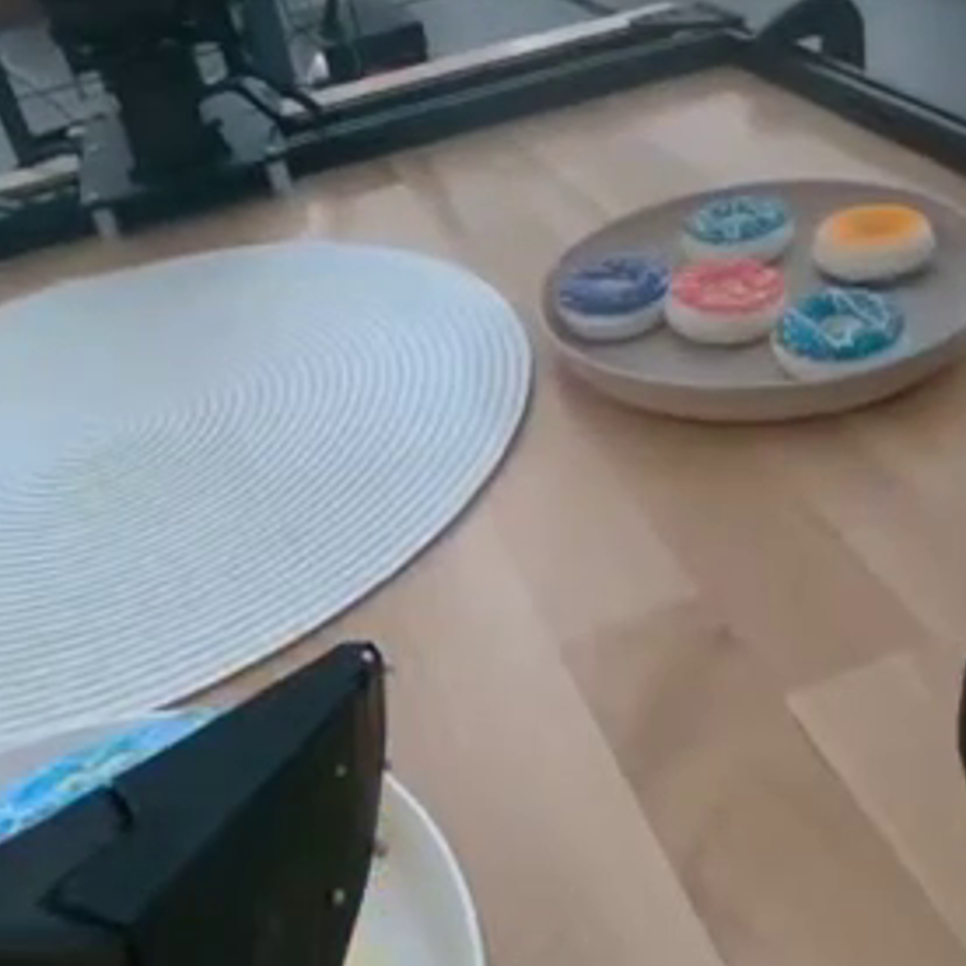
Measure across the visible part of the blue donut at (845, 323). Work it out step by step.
Real span ≈ 4.3 cm
Edge pixels: (782, 325), (901, 325)
Span in the image = 901 - 782 = 119 px
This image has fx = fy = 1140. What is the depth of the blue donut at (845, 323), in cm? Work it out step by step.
Distance = focal length · real span / span in the image = 1140 · 4.3 / 119 = 41.2 cm
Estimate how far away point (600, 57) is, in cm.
75.2
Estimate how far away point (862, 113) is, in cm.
63.4
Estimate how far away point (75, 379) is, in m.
0.52
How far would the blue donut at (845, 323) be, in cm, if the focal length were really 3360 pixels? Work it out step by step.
Distance = focal length · real span / span in the image = 3360 · 4.3 / 119 = 121.4 cm
